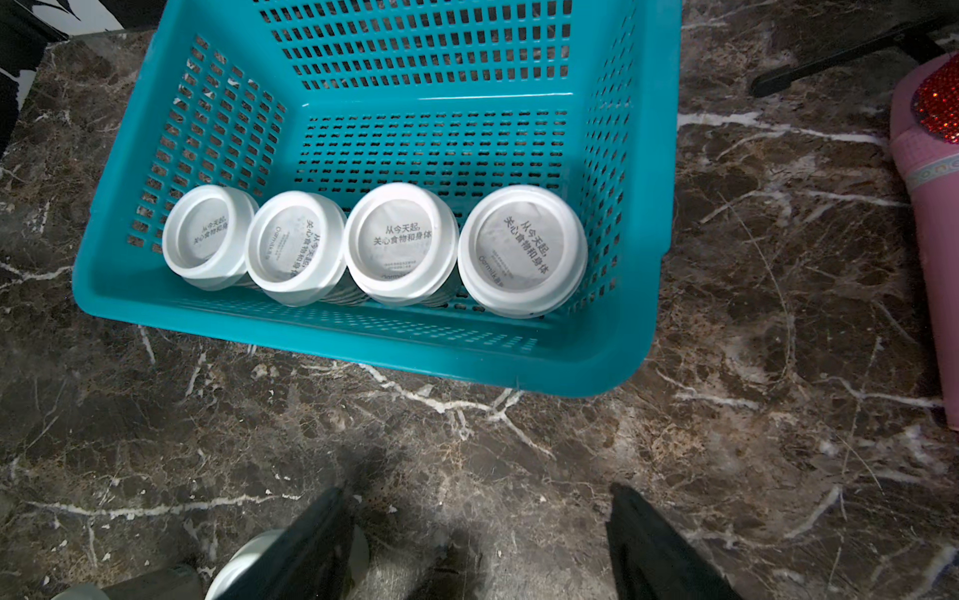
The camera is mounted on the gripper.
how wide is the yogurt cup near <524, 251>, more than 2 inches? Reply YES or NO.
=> YES.
